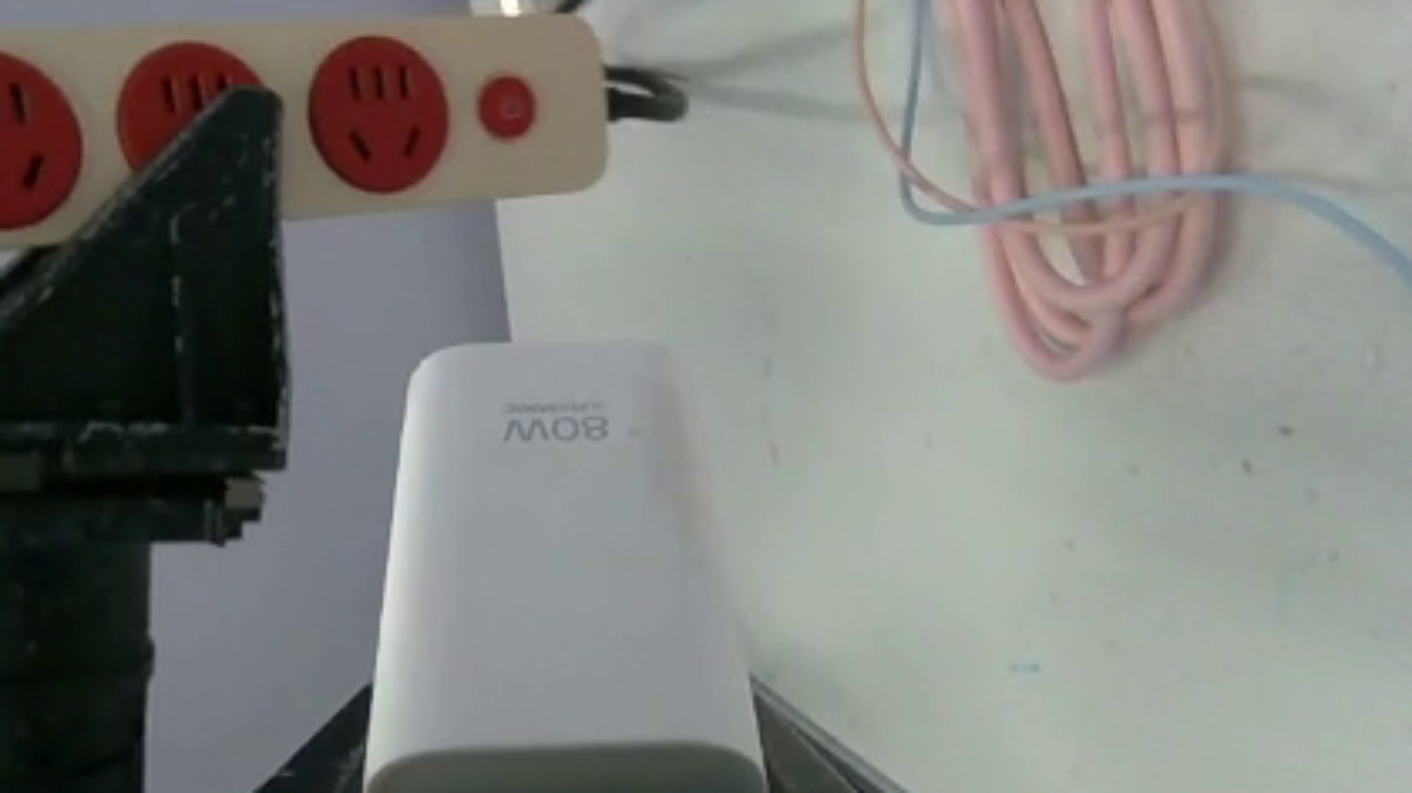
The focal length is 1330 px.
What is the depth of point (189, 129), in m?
0.287
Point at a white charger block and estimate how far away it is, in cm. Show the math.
Location: (573, 693)
Opposite edges: (371, 722), (758, 722)
Apparent span = 758 - 371 = 387 px
Physical span: about 3.0 cm
Depth = focal length * physical span / apparent span = 1330 * 3.0 / 387 = 10.3 cm
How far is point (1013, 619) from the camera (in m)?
0.423
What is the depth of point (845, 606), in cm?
51.0
